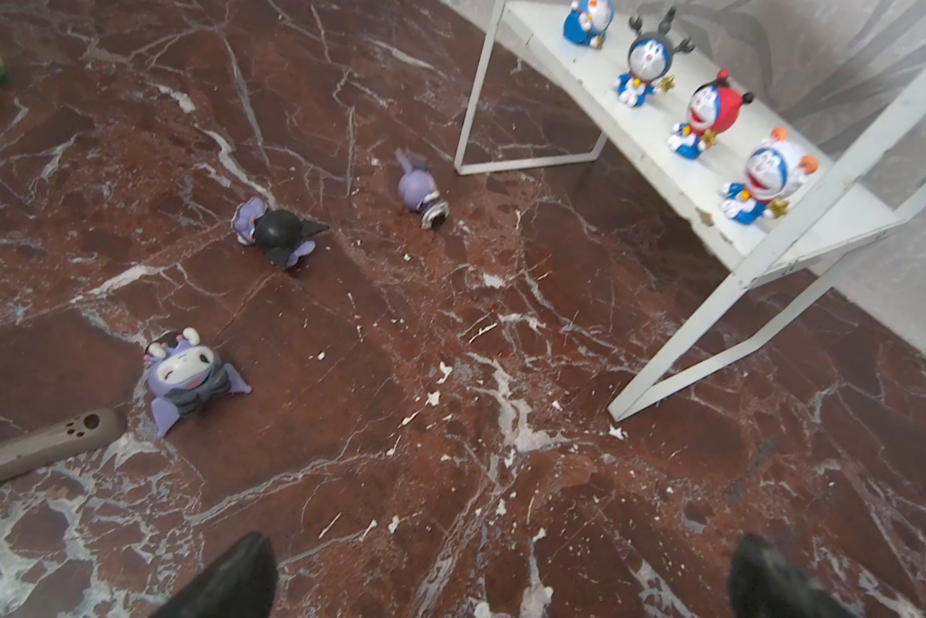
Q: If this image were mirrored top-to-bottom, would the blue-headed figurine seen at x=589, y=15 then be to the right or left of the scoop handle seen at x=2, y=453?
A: right
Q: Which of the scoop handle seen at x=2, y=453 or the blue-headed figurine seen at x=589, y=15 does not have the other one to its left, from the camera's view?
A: the scoop handle
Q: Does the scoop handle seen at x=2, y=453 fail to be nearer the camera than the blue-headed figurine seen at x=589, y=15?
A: no
